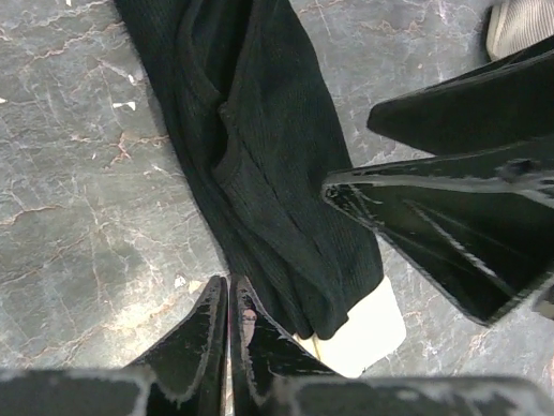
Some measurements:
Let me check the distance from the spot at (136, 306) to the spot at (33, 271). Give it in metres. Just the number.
0.042
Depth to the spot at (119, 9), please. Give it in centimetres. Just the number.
17.5
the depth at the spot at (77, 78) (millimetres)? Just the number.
169
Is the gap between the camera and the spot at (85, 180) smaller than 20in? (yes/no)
Yes
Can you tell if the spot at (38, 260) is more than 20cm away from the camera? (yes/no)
No
